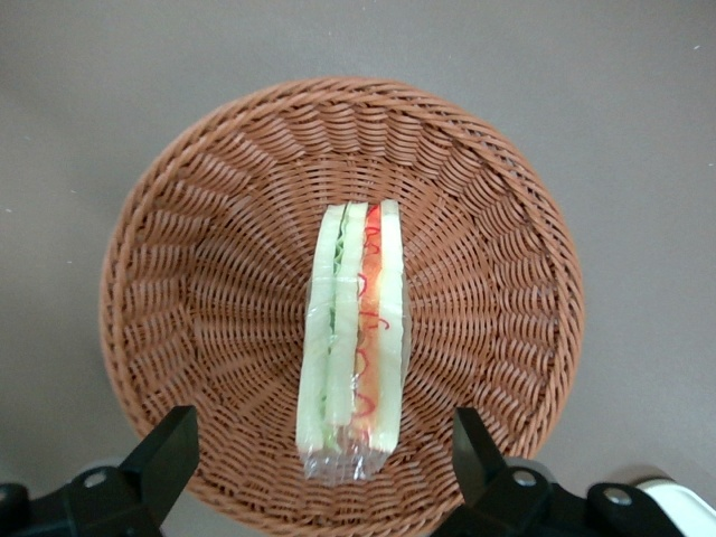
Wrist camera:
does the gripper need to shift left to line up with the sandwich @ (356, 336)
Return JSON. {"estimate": false}
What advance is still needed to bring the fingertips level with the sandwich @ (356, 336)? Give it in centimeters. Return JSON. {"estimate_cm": 5.7}
